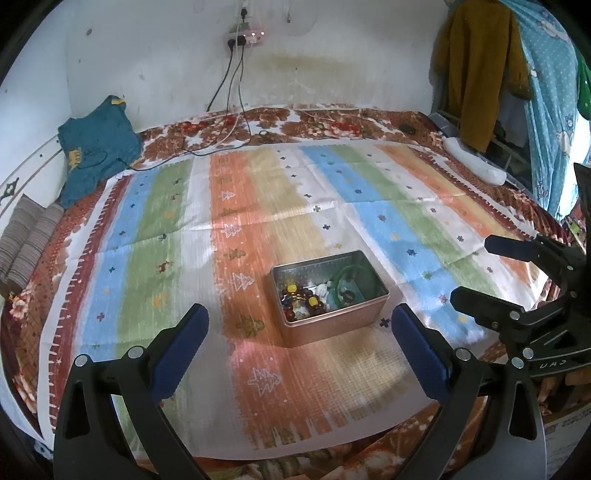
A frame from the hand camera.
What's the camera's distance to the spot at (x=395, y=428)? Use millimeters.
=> 180 millimeters
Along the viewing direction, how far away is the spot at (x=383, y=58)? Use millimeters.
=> 875 millimeters
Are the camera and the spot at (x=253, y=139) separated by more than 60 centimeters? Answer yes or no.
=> Yes
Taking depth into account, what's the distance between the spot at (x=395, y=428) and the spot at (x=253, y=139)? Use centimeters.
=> 93.1 centimeters
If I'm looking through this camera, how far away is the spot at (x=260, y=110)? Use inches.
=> 36.6 inches
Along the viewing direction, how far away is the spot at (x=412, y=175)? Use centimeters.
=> 69.0 centimeters
